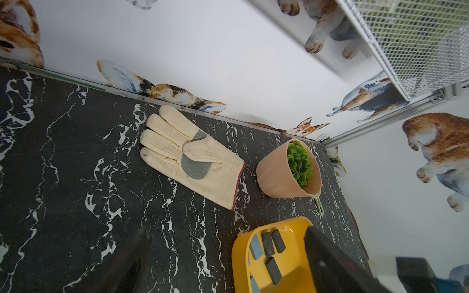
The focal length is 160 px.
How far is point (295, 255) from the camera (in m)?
0.433
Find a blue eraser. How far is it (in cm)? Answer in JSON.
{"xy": [254, 251], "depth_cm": 35.8}
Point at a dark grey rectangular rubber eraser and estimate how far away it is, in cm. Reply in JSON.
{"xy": [271, 265], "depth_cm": 36.9}
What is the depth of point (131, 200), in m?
0.277
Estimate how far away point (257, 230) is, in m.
0.319
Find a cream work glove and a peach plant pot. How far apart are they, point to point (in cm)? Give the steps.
Cream work glove: at (181, 151), depth ≈ 35.1 cm
Peach plant pot: at (279, 185), depth ≈ 37.9 cm
Gap across the image ≈ 23.0 cm
Depth gap = 37.9 - 35.1 = 2.8 cm
Total distance = √(gap across the image² + depth gap²) = √(23.0² + 2.8²) = 23.2 cm
